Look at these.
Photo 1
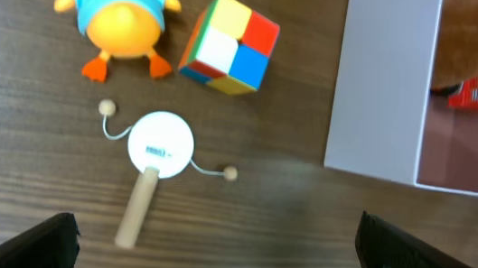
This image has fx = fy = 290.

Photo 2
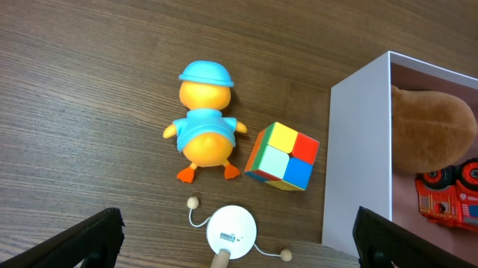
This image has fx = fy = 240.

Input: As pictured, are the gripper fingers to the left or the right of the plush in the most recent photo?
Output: Left
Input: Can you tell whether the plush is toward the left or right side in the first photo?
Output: Right
